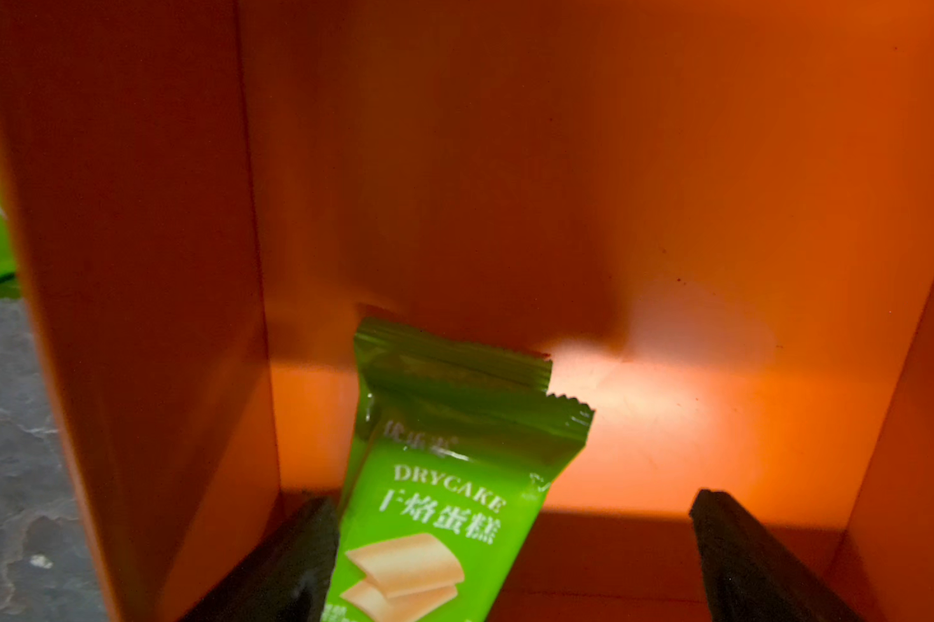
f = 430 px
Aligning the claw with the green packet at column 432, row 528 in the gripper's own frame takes 21 mm to the left and 10 mm down.
